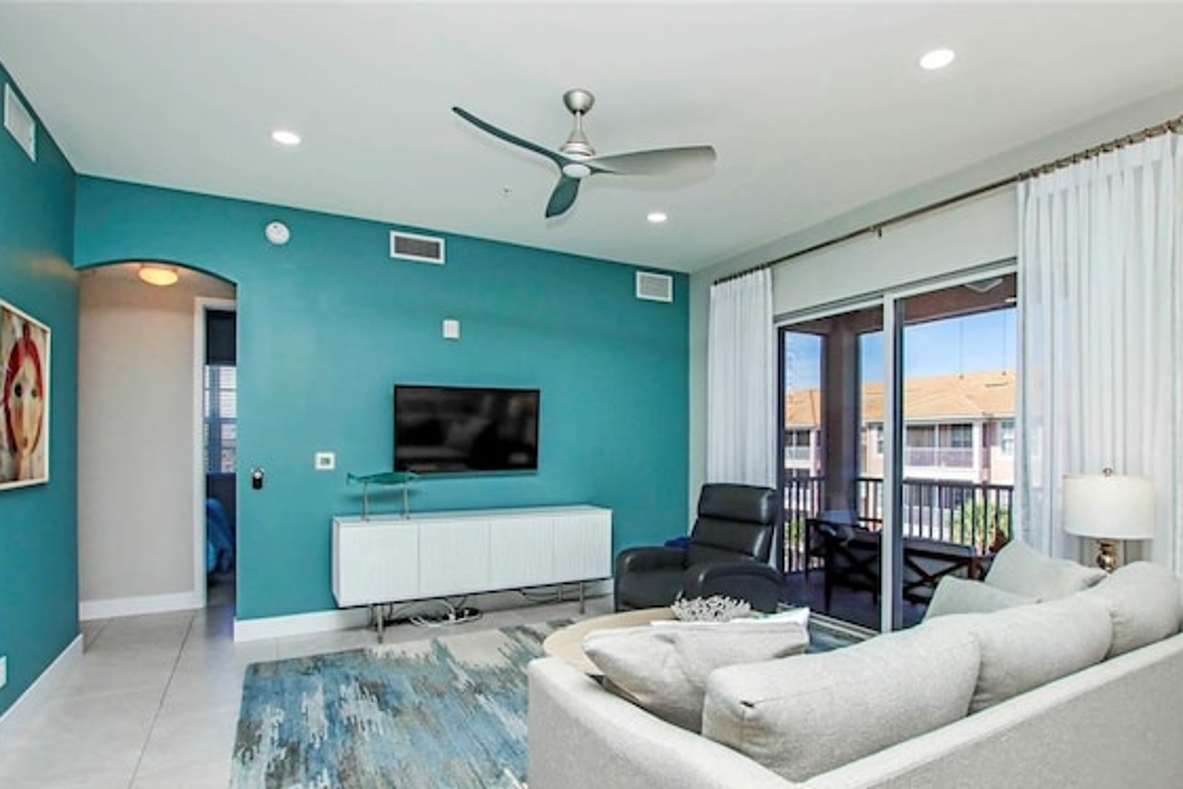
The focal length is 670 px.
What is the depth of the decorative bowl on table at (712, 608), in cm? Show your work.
Edges: (670, 610), (751, 606)
Actual size ≈ 35.8 cm
Apparent size = sqrt((751 - 670)^2 + (610 - 606)^2) = 81 px
Distance = focal length * actual size / apparent size = 670 * 35.8 / 81 = 296.1 cm
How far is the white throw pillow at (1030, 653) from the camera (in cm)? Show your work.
Edges: (980, 662), (1113, 638)
Actual size ≈ 33.1 cm
Apparent size = sqrt((1113 - 980)^2 + (662 - 638)^2) = 135 px
Distance = focal length * actual size / apparent size = 670 * 33.1 / 135 = 164.3 cm
